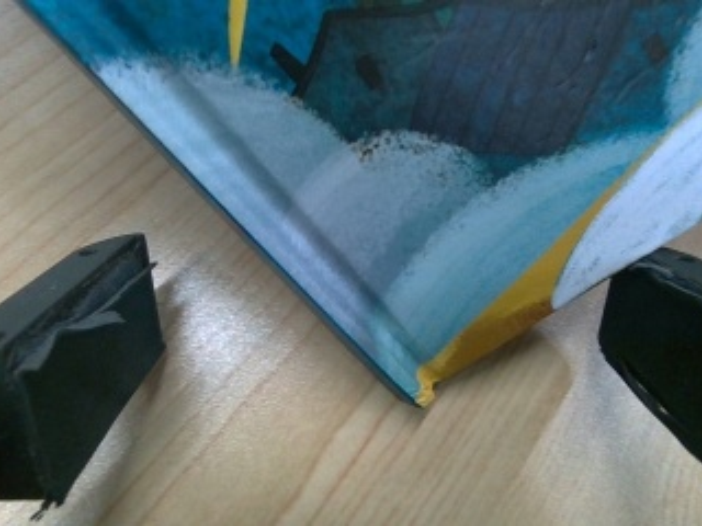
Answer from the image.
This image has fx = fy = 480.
If I'm looking through this camera, how far away is pixel (332,167)?
8.2 cm
From where this photo was taken, how far away is pixel (321,384)?
9.6 cm
Can you tell how far pixel (172,222) is from the camera?
10.5 cm
Depth reading at pixel (446,356)?
8.5 cm
